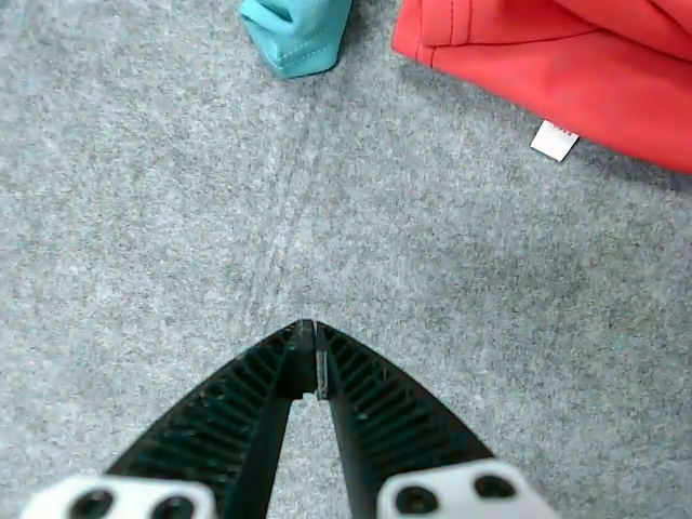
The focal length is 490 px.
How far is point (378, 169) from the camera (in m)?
0.21
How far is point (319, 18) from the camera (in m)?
0.18
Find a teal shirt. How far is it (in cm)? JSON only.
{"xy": [293, 34], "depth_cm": 18.1}
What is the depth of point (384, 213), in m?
0.21
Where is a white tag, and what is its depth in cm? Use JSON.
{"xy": [554, 140], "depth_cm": 20.2}
